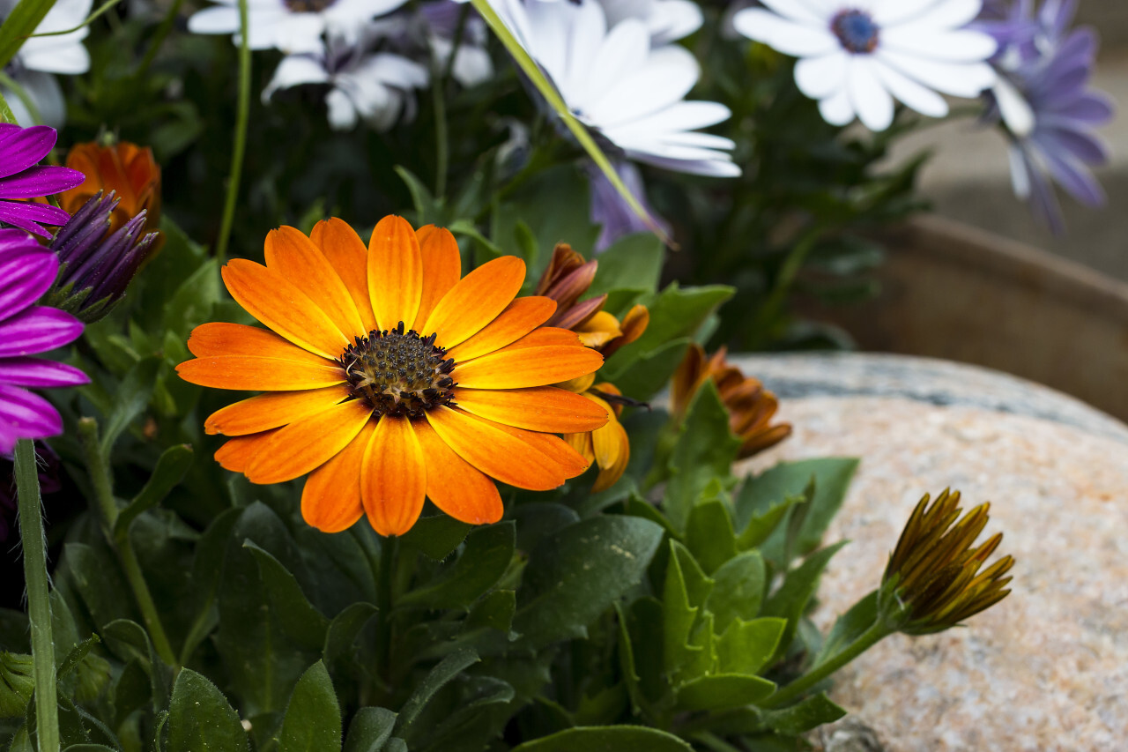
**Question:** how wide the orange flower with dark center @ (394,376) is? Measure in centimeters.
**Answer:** 5.6 cm

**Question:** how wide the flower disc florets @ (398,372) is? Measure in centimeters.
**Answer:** 1.6 cm

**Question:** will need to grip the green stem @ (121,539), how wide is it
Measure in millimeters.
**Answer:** 3 mm

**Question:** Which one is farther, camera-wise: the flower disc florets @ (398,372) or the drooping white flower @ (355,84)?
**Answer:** the drooping white flower

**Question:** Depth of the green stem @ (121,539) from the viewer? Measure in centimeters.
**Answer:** 24.1 cm

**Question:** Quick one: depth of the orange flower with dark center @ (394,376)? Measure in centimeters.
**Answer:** 19.8 cm

